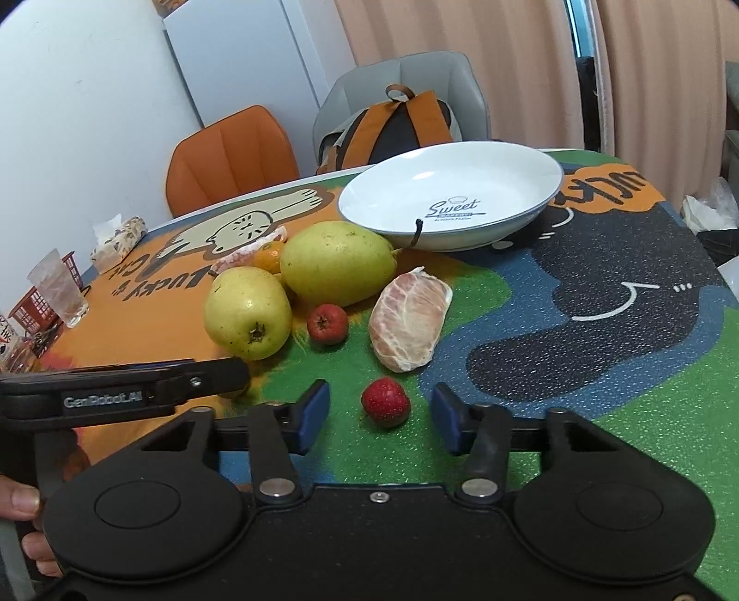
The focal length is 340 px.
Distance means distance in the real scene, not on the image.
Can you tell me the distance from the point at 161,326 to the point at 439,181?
333 mm

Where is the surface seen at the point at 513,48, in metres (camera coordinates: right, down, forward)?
(0.542, -1.038, 1.029)

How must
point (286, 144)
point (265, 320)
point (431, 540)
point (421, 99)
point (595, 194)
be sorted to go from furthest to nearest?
1. point (286, 144)
2. point (421, 99)
3. point (595, 194)
4. point (265, 320)
5. point (431, 540)

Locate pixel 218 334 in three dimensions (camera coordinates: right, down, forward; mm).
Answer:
(-101, 18, 199)

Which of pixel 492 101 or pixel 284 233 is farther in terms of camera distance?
pixel 492 101

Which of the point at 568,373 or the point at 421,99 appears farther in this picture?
the point at 421,99

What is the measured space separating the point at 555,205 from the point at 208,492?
0.326 m

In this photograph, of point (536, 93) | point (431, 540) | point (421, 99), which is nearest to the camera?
point (431, 540)

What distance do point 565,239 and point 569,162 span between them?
17.9 cm

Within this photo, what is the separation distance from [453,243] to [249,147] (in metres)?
1.032

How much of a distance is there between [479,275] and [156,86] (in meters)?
1.316

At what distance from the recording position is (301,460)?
0.164 metres

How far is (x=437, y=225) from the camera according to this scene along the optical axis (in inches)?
11.40

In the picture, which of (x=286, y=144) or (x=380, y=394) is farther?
(x=286, y=144)

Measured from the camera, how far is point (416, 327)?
19.5 centimetres

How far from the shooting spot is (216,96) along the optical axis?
98.6 centimetres

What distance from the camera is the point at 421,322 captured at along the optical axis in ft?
0.648

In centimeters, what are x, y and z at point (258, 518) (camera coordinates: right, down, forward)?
(-2.1, 3.7, 4.9)

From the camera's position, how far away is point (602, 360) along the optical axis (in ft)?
0.513

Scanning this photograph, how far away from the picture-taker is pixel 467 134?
0.653 meters

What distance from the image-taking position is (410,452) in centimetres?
15.4

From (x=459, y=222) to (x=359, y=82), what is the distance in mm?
723

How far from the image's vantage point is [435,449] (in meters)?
0.151
